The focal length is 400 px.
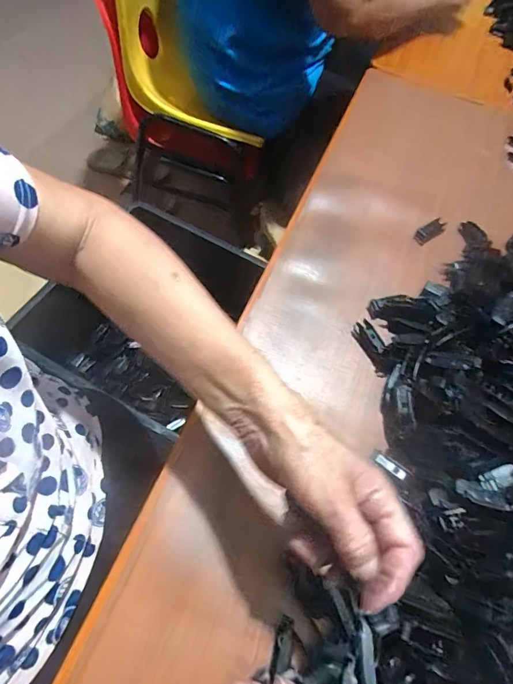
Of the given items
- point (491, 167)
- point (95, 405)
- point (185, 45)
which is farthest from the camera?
point (185, 45)

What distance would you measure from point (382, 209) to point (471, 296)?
0.627ft

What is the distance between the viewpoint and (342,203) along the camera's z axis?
1.844 feet

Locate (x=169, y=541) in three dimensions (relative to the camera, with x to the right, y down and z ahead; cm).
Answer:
(-7.4, 16.8, 33.7)

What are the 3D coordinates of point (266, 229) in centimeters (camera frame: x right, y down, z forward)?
(2.6, -30.5, 108.2)

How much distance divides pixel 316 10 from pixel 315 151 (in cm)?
29.5

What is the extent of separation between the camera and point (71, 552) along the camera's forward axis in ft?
1.267

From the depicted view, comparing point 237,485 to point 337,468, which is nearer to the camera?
point 337,468

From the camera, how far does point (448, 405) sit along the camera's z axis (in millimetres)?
365

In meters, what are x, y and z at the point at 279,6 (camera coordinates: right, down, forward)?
(0.042, -0.605, 0.722)

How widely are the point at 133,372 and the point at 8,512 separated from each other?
0.664 meters

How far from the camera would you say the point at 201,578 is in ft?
1.077

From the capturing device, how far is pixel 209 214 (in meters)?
1.074

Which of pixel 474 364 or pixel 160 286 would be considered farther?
pixel 474 364

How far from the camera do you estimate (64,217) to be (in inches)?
11.68

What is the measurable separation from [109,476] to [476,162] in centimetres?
76.1

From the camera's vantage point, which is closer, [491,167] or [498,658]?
[498,658]

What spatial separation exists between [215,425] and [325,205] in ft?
1.136

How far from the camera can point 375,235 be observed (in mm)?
542

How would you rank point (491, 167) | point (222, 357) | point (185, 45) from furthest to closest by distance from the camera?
point (185, 45) > point (491, 167) > point (222, 357)

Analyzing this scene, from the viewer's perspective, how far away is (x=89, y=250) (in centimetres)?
30.1

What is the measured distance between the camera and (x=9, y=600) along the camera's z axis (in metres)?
0.325

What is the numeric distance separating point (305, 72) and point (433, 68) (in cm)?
30.1
